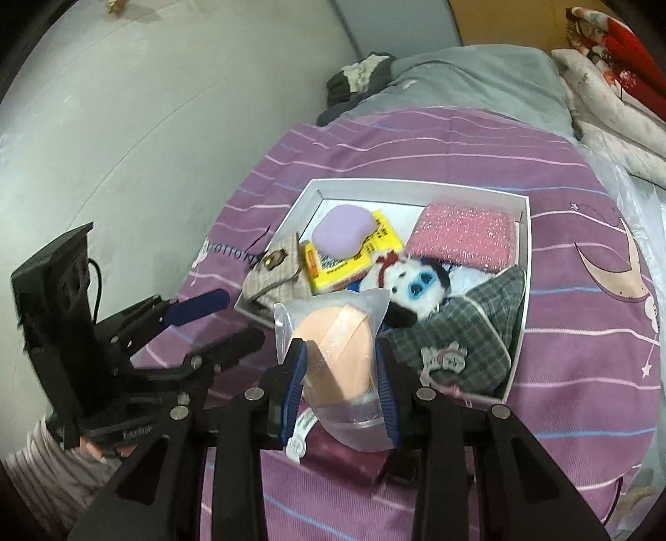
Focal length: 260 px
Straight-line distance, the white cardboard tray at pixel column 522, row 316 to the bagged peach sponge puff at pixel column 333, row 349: 13 cm.
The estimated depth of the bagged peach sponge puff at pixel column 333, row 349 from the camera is 12 cm.
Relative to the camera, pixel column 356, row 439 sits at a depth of 12 cm.
